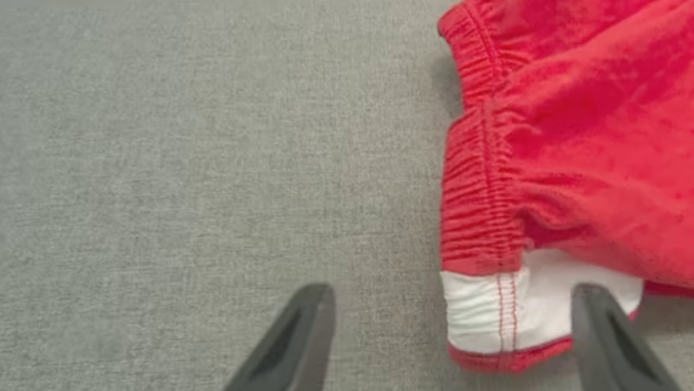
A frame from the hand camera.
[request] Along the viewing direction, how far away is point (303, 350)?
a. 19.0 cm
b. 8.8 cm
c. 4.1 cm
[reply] b.
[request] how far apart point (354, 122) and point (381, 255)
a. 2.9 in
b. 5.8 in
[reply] a.
